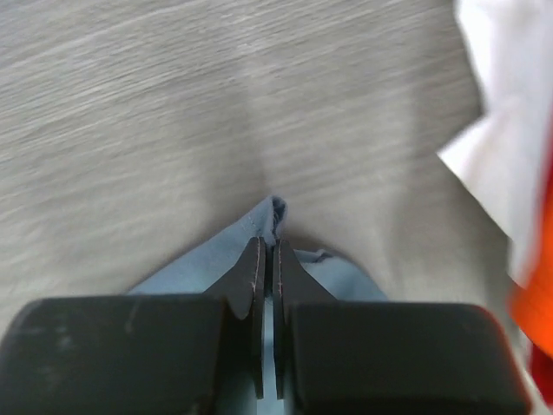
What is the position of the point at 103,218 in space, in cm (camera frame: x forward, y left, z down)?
(19.1, 9.7, 0.6)

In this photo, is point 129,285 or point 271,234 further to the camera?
point 129,285

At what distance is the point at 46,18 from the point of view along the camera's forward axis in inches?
6.78

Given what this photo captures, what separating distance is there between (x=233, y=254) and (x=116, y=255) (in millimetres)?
69

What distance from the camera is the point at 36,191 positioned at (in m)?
0.191

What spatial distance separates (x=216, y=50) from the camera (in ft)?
0.554

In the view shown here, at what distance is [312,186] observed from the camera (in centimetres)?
17.9

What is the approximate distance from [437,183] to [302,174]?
2.74 inches

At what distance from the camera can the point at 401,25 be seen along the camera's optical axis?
0.160m

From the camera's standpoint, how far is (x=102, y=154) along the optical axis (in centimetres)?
18.4

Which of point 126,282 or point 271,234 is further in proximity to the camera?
point 126,282

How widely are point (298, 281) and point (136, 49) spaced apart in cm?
14.9

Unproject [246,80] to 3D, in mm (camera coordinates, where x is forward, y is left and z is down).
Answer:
(171, 15, -64)

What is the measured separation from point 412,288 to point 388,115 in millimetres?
93

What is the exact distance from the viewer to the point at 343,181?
0.580 feet

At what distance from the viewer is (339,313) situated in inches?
1.44

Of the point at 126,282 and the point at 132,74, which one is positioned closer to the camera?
the point at 132,74

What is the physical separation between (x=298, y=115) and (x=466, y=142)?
3.26 inches

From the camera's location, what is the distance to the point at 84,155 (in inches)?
7.27

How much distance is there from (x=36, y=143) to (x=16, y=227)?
51 millimetres

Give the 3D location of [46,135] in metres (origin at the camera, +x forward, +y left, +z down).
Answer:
(0.184, 0.126, -0.040)
